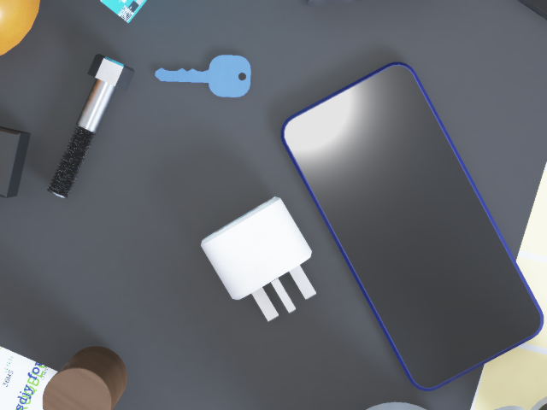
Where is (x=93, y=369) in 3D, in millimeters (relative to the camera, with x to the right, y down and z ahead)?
(-84, 77, 808)

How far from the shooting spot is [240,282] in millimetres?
854

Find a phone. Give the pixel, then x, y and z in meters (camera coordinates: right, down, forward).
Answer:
(412, 226), at (0.070, 0.011, 0.876)

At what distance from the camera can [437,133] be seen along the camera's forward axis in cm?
87.4

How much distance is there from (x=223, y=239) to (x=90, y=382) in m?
0.102

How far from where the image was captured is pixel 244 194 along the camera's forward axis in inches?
34.80

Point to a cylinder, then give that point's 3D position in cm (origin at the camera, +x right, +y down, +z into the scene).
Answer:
[87,382], at (-8.6, 8.2, 80.1)

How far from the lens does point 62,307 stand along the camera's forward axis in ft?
2.908

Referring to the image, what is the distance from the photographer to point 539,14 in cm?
87.4

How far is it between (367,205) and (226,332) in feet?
0.319

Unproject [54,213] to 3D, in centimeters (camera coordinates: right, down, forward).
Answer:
(-11.2, 0.4, 88.5)

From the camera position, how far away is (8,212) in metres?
0.885

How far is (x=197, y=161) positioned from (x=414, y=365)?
15.1cm

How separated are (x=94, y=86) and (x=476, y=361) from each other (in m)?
0.238

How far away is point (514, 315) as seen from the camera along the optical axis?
0.877m

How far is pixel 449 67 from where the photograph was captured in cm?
88.1
